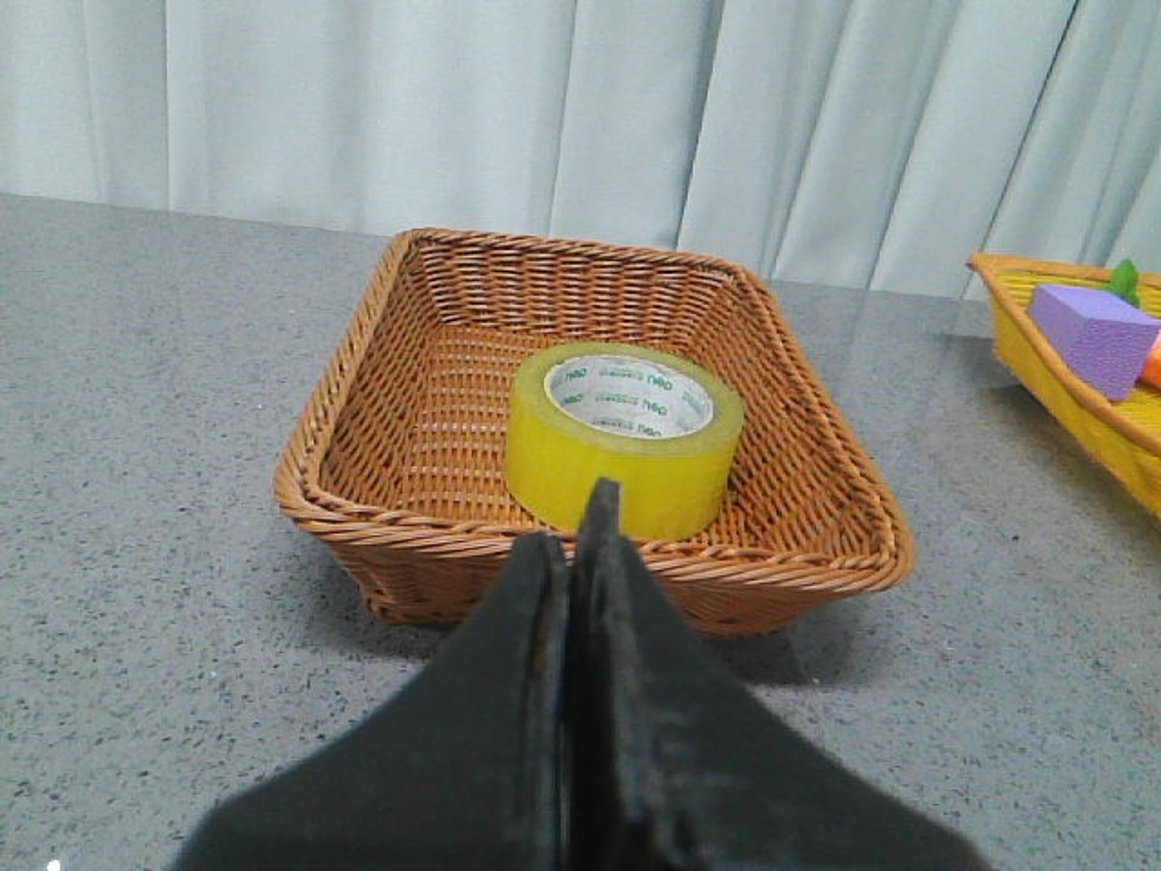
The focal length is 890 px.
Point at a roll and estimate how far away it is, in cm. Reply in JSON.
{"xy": [635, 416], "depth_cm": 46.2}
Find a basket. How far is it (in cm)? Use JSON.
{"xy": [389, 472], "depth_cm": 42.1}
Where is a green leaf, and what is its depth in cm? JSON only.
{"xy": [1121, 282], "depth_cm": 67.4}
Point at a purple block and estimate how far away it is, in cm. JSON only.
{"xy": [1102, 336], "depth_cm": 60.0}
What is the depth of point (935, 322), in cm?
76.9
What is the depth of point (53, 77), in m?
0.690
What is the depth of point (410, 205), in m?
0.772
